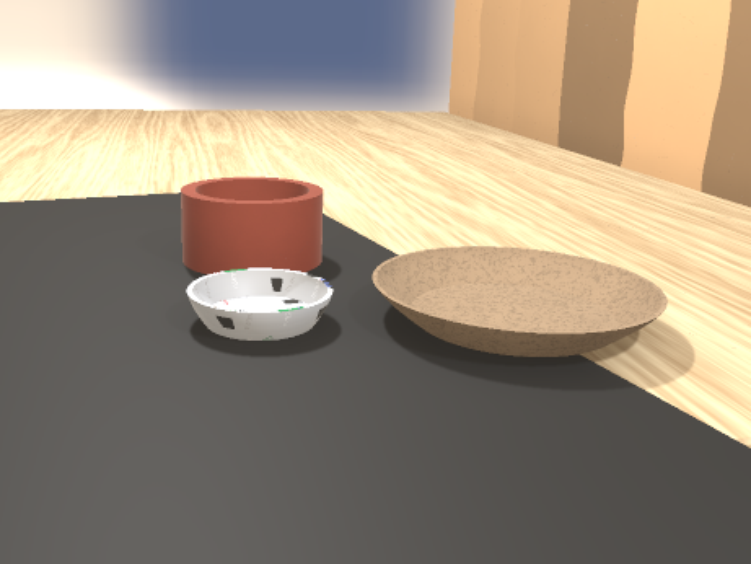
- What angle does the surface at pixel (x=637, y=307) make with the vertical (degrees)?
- 48 deg.
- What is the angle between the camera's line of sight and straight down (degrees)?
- 73 deg.
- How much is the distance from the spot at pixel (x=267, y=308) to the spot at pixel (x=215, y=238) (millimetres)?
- 85 mm.
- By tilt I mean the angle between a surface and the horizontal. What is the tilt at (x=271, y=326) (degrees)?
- 62 deg.
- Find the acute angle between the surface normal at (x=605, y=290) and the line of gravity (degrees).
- 40 deg.
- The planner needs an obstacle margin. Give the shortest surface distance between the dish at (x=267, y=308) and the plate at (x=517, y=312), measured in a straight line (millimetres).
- 22 mm.
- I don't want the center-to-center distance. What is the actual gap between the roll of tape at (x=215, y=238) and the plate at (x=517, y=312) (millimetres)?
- 65 mm.
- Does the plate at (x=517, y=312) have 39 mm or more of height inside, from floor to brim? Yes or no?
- No.
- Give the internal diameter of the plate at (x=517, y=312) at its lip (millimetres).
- 151 mm.
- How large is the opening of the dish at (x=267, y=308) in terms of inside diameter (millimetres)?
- 72 mm.
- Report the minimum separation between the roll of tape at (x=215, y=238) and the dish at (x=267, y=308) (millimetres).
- 39 mm.
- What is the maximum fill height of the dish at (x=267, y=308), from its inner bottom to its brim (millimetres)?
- 14 mm.
